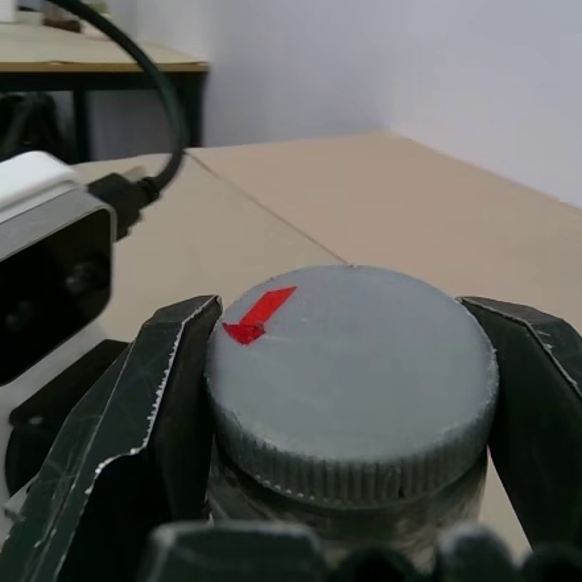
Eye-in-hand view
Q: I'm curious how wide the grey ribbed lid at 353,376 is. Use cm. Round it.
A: ~4cm
